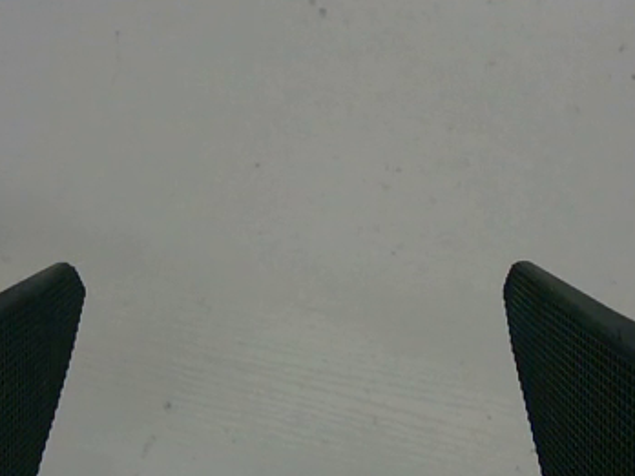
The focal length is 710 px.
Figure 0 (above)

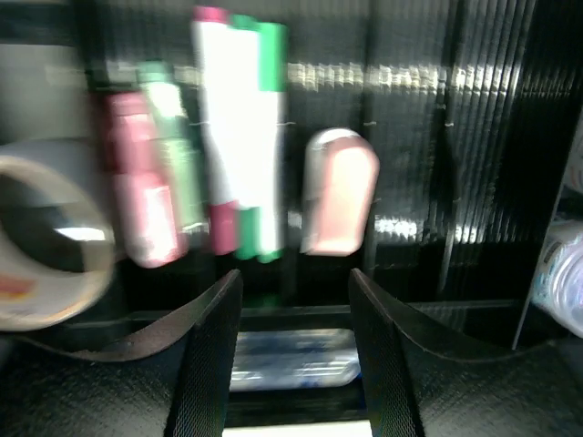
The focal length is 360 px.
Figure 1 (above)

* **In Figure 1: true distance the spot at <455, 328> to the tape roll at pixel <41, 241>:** 0.265 m
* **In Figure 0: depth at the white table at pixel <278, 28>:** 0.477 m
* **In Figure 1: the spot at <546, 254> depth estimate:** 0.200 m
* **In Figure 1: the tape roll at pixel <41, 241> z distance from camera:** 0.205 m
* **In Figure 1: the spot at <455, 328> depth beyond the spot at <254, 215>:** 0.046 m
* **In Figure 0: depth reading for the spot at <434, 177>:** 0.472 m
